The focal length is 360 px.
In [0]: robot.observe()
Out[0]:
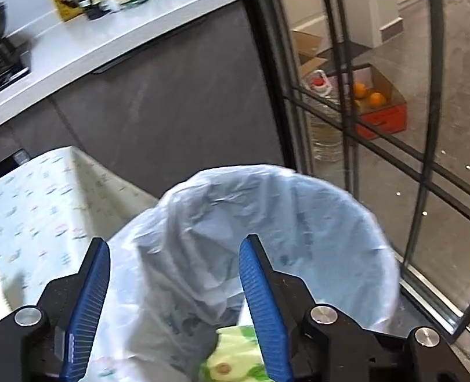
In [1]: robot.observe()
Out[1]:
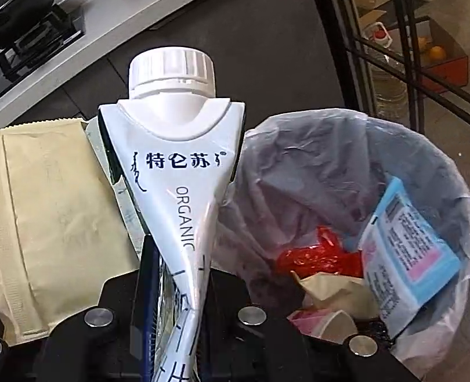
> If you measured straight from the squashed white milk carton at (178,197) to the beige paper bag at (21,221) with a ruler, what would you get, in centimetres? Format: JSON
{"answer_cm": 8.5}
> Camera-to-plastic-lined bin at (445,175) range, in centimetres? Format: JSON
{"answer_cm": 25.6}
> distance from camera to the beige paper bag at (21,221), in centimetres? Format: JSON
{"answer_cm": 12.8}
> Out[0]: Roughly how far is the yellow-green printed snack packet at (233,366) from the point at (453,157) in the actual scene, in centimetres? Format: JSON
{"answer_cm": 53.1}
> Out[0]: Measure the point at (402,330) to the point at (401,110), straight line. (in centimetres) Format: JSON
{"answer_cm": 62.3}
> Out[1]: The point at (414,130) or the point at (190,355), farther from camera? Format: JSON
{"answer": "point at (414,130)"}
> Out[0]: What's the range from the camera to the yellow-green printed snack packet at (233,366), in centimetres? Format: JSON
{"answer_cm": 38.7}
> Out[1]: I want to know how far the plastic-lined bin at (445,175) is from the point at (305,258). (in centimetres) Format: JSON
{"answer_cm": 19.4}
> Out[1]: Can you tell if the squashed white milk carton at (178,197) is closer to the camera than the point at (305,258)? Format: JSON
{"answer": true}
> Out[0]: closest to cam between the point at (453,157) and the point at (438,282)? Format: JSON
{"answer": "point at (453,157)"}
